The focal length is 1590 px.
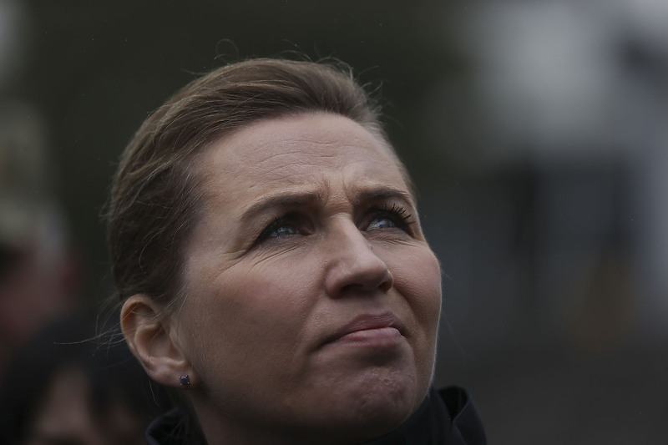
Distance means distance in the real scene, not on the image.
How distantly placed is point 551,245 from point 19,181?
20.7 ft

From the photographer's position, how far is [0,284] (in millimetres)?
7500

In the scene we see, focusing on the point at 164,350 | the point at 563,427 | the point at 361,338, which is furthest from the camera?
the point at 563,427

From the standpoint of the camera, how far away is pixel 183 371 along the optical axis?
199 inches

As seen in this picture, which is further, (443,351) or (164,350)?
(443,351)

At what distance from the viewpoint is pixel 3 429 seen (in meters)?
6.73

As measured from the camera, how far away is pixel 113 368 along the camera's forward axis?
664 cm

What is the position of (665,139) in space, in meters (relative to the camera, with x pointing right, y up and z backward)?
(2.99, 0.75, -14.35)

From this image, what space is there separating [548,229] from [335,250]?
7989 millimetres

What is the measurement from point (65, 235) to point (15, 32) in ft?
5.04

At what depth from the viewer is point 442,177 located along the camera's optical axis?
47.7ft

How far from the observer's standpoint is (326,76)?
5.75m

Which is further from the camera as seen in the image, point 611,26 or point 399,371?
point 611,26

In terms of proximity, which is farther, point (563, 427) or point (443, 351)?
point (443, 351)

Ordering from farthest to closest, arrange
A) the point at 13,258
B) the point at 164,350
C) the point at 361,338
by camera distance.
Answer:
the point at 13,258 > the point at 164,350 > the point at 361,338

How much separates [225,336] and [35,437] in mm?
2138

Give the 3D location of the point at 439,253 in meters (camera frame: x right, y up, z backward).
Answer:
(0.69, -0.20, -10.41)

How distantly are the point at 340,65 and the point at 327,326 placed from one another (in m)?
2.57

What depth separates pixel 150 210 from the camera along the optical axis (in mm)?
5348

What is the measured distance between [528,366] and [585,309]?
8.94 ft

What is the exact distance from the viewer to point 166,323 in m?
5.21

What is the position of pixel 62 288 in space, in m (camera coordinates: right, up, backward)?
(-1.39, -0.34, -8.14)

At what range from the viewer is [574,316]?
14.6 m
